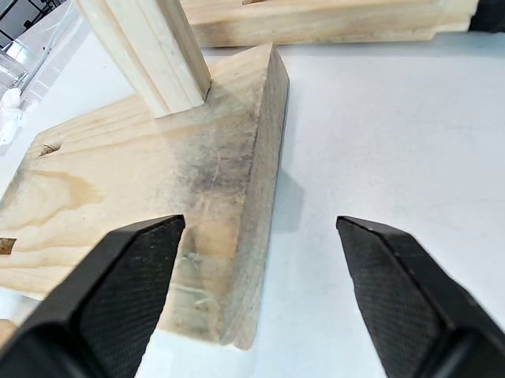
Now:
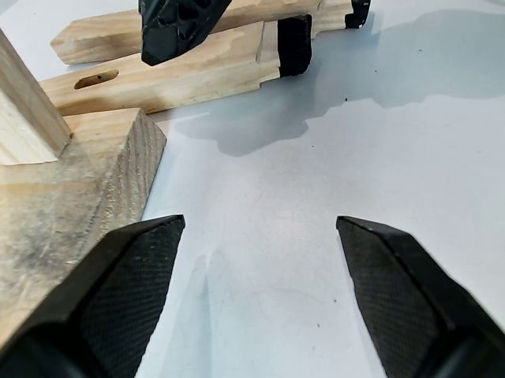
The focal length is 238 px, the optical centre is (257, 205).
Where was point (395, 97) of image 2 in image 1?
out of view
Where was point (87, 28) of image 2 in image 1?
out of view
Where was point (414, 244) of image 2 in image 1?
on the gripper
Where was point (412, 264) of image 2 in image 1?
on the gripper
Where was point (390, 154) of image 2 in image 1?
out of view
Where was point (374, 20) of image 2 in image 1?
out of view
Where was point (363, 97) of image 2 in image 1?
out of view
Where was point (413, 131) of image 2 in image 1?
out of view
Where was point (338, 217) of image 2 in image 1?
on the gripper
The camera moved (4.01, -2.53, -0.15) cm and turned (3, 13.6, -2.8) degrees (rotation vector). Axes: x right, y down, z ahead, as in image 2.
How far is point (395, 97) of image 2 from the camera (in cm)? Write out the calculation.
Match in image 1: out of view, so can't triangulate
Depth by eye ≈ 13.5 cm
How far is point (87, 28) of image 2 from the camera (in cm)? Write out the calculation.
Match in image 1: out of view, so can't triangulate
Depth by eye ≈ 19.2 cm
